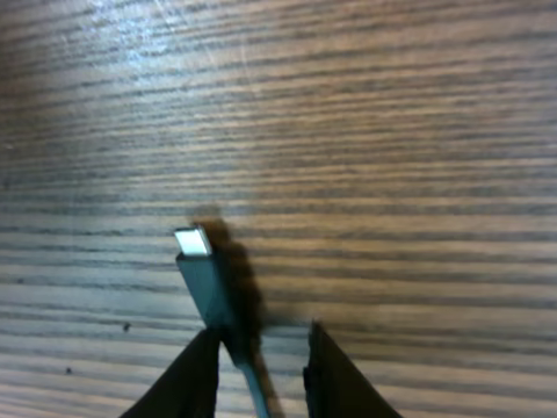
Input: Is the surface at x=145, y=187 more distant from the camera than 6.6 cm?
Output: yes
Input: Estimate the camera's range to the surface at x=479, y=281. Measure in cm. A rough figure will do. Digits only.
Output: 8
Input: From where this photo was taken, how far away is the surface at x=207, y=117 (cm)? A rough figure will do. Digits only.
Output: 8
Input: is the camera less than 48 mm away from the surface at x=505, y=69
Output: no
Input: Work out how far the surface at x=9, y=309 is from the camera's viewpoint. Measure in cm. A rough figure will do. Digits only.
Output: 11
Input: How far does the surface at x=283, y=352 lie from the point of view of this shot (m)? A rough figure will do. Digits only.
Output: 0.10
